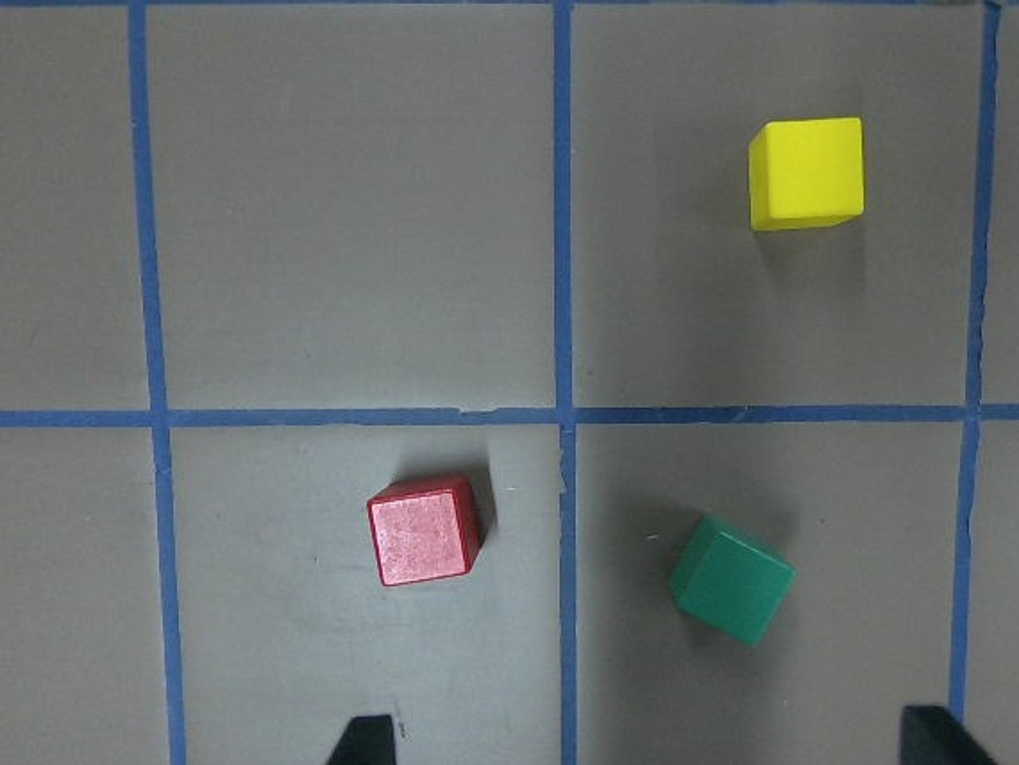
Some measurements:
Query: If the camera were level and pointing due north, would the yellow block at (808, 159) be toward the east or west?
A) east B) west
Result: A
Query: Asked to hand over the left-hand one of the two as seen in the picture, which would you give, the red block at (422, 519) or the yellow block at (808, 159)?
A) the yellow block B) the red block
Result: B
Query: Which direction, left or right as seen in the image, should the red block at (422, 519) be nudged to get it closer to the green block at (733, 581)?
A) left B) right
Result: B
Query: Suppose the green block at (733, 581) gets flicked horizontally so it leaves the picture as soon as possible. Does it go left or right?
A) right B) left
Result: A
